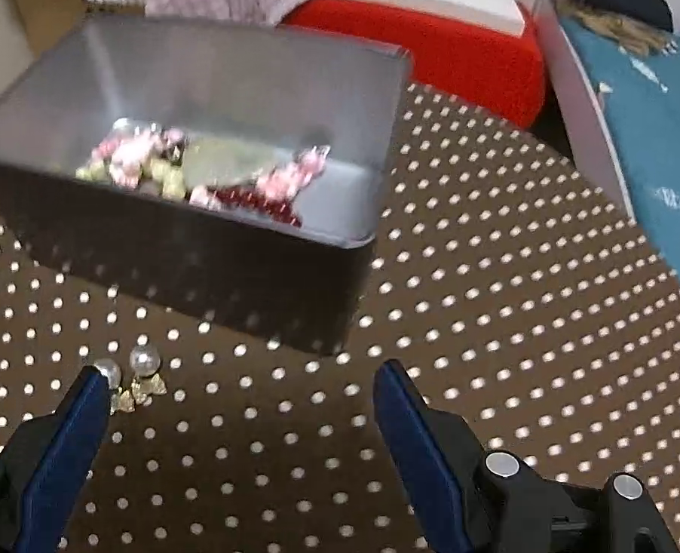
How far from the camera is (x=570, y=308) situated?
0.195m

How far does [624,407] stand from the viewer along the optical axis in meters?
0.173

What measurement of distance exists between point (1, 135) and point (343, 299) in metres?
0.140

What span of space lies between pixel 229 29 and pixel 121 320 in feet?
0.410

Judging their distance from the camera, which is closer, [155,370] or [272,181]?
[155,370]

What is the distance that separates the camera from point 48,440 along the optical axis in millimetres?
72

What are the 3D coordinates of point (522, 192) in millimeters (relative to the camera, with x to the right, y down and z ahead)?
(97, -42, 228)

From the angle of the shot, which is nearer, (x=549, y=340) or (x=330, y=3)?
(x=549, y=340)

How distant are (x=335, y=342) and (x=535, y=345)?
0.088 metres

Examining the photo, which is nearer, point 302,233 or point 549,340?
point 302,233

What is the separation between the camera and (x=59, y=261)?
16.4cm

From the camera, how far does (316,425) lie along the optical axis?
15.7cm

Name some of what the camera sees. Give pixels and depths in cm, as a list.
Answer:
- brown polka-dot table [508, 348]: 18.2 cm
- grey metal tin [184, 250]: 13.1 cm

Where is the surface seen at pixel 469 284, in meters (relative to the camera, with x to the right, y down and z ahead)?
(0.056, 0.004, 0.195)

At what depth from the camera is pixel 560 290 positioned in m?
0.199

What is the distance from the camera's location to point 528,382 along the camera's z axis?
0.175 m

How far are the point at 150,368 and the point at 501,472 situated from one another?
4.84 inches

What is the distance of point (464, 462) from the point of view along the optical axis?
0.082 meters
